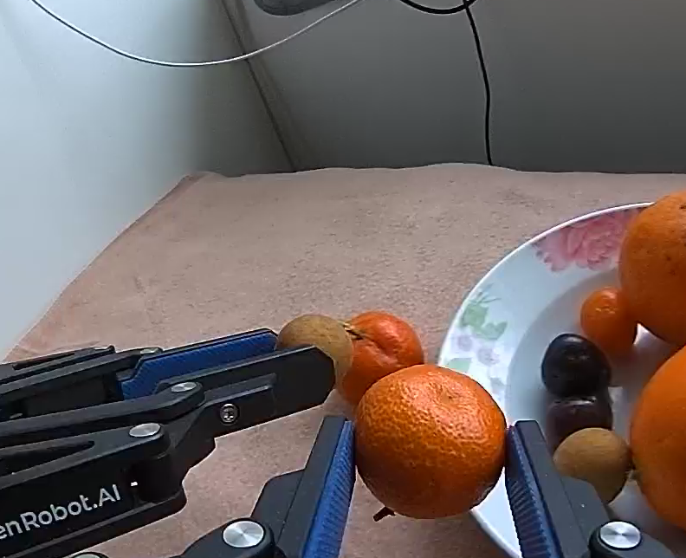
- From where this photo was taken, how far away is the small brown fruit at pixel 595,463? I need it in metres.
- 0.134 m
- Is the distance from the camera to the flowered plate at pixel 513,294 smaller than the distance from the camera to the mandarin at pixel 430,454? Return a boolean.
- false
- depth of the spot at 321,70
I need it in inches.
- 20.7 in
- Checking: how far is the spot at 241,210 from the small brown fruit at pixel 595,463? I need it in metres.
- 0.342 m
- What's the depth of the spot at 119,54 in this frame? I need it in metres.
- 0.433 m
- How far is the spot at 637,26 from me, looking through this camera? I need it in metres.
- 0.335 m
